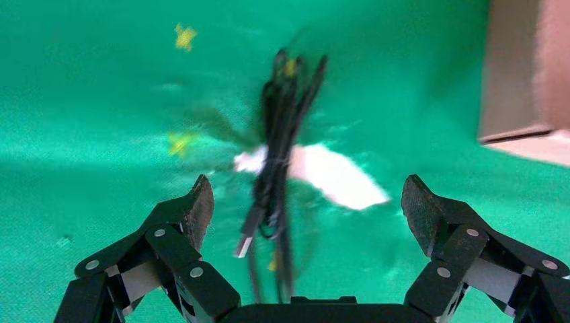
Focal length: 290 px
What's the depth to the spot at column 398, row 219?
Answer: 24.2 cm
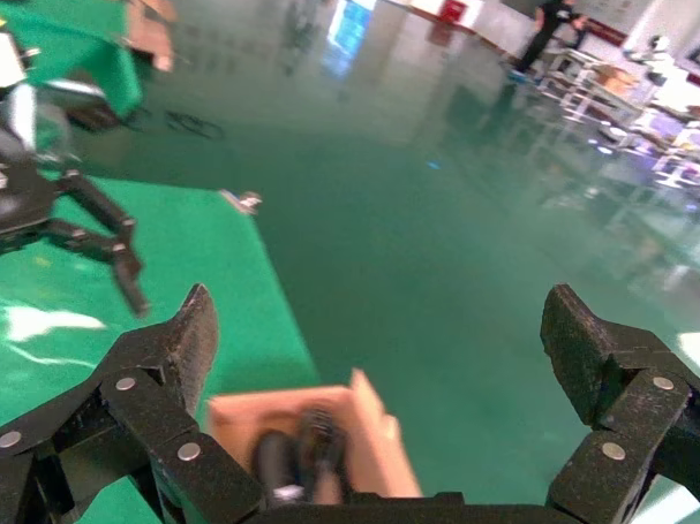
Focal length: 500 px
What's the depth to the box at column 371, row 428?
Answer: 59.8 cm
